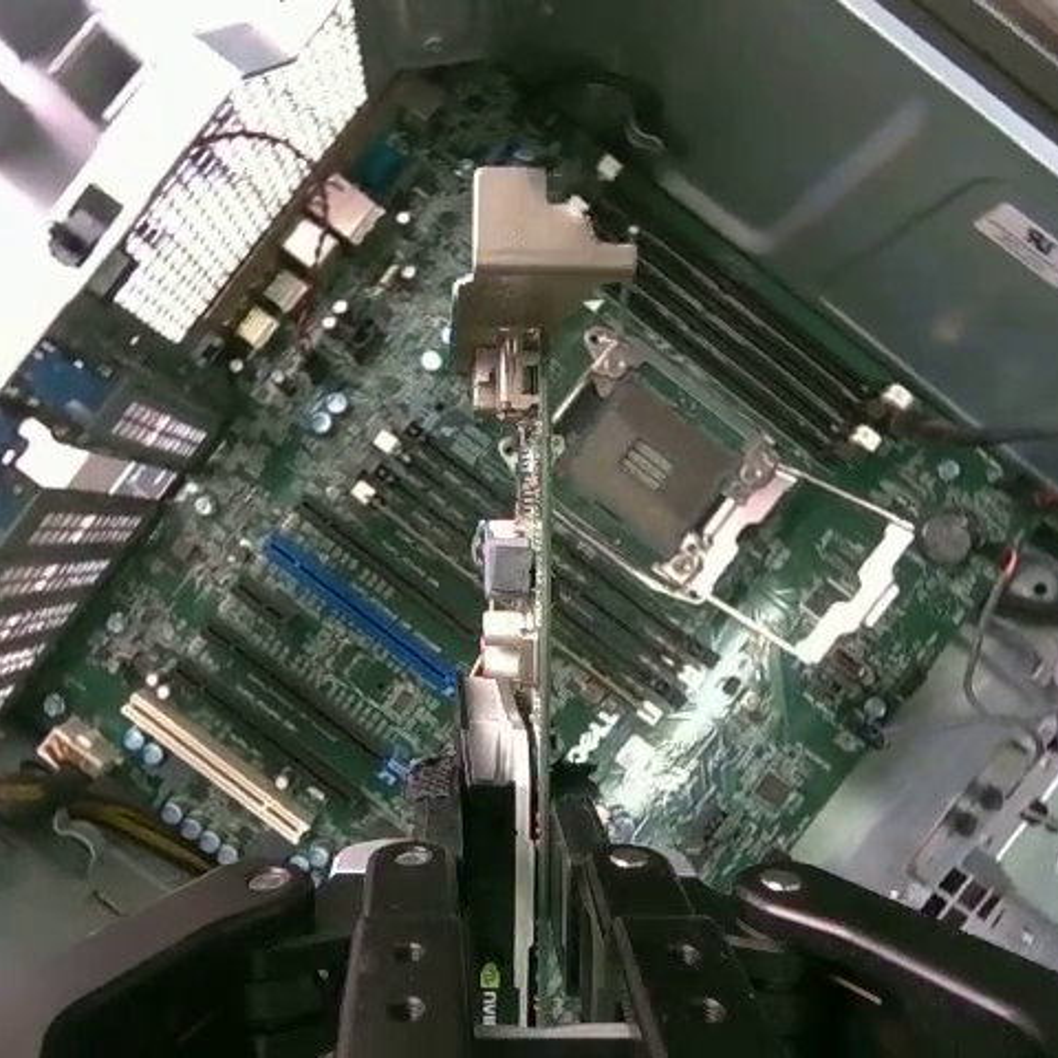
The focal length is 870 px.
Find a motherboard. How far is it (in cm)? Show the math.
Pixel: (267, 666)
Edge pixels: (208, 341), (807, 821)
Span in pixels = √((807 - 208)² + (821 - 341)²) = 768 px
Real span ≈ 30.4 cm
Depth = focal length × real span / span in pixels = 870 × 30.4 / 768 = 34.4 cm
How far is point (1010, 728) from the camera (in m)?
0.366
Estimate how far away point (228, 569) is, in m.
0.349
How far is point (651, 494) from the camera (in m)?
0.349
